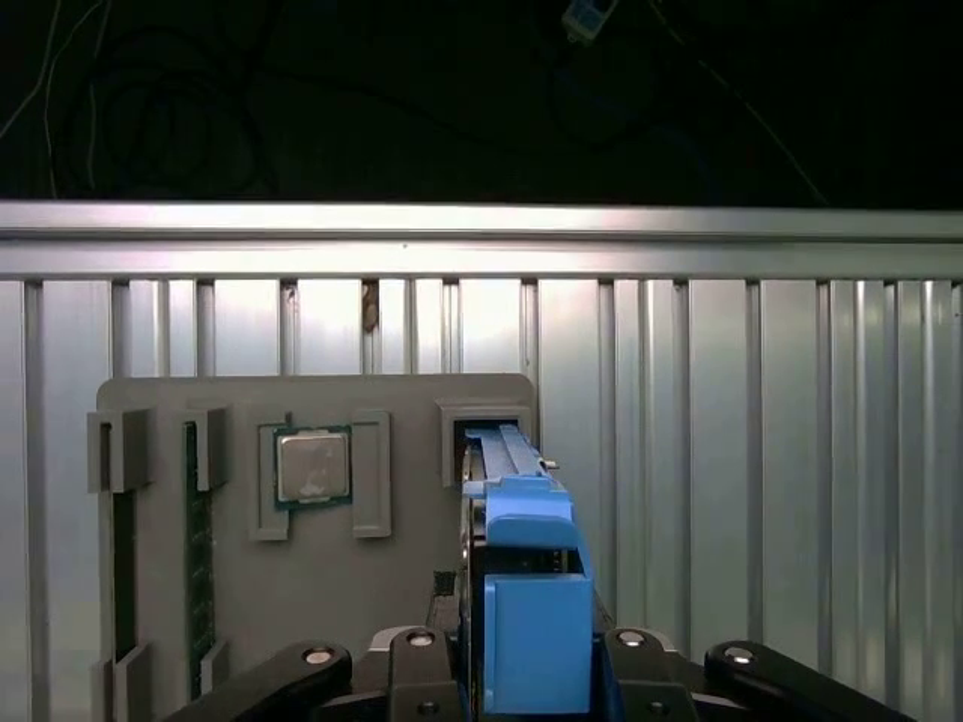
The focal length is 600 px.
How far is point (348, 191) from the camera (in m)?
1.122
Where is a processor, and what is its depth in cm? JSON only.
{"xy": [312, 468], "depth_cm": 27.7}
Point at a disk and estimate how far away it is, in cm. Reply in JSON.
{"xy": [530, 603], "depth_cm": 11.2}
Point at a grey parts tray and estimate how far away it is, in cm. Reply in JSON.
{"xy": [408, 588], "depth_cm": 28.9}
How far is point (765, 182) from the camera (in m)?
1.201
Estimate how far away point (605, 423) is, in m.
0.310
